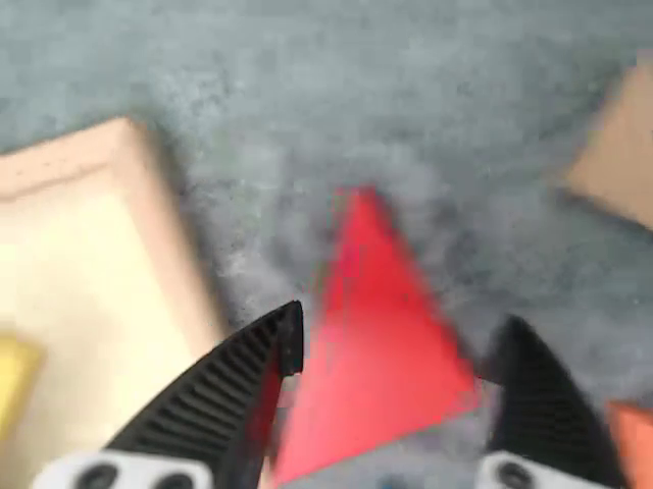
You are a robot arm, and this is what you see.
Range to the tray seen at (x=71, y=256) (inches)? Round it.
6 inches.
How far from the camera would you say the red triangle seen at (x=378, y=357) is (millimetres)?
128 millimetres.
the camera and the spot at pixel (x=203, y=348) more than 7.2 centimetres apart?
Yep.
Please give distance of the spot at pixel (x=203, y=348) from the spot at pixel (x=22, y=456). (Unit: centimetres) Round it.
9 centimetres.
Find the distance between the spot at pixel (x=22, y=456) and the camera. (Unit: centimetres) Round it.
16 centimetres.
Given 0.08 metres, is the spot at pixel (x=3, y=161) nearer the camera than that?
Nope.
